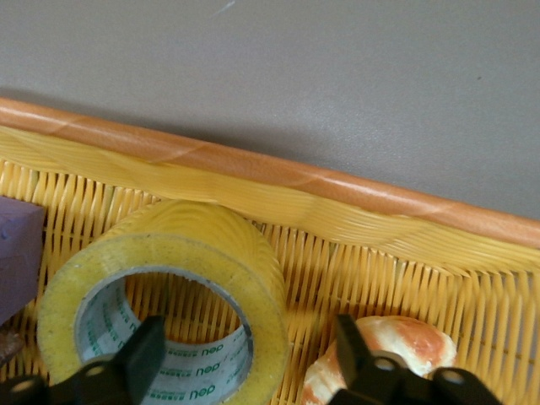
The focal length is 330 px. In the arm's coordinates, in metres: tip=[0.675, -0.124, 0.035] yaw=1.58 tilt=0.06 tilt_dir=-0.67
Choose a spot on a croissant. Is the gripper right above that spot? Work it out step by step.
Croissant: at (426, 349)
Going straight down, the gripper lands at: (250, 322)
Gap right in the image ≈ 0.088 m
Gap up in the image ≈ -0.014 m
Image right, in the arm's axes = (cos(yaw), sin(yaw)) = (cos(1.58), sin(1.58)) = (-0.009, 1.000)
Image up, in the arm's axes = (-sin(yaw), cos(yaw)) = (-1.000, -0.009)
Move = gap right × image right + gap up × image up = 0.088 × (-0.009, 1.000) + (-0.014) × (-1.000, -0.009) = (0.013, 0.088) m
Goal = tip + move = (0.675, -0.124) + (0.013, 0.088) = (0.688, -0.036) m
Distance to move = √(0.013² + 0.088²) = 0.089 m
Lined up (within 0.02 m)? 0.089 ≥ 0.02, so no
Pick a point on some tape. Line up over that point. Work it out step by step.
Tape: at (199, 242)
Going straight down, the gripper lands at: (250, 322)
Gap right in the image ≈ -0.017 m
Gap up in the image ≈ 0.050 m
Image right, in the arm's axes = (cos(yaw), sin(yaw)) = (cos(1.58), sin(1.58)) = (-0.009, 1.000)
Image up, in the arm's axes = (-sin(yaw), cos(yaw)) = (-1.000, -0.009)
Move = gap right × image right + gap up × image up = -0.017 × (-0.009, 1.000) + 0.050 × (-1.000, -0.009) = (-0.050, -0.017) m
Goal = tip + move = (0.675, -0.124) + (-0.050, -0.017) = (0.625, -0.141) m
Distance to move = √((-0.050)² + (-0.017)²) = 0.053 m
Lined up already (within 0.02 m)? 0.053 ≥ 0.02, so no
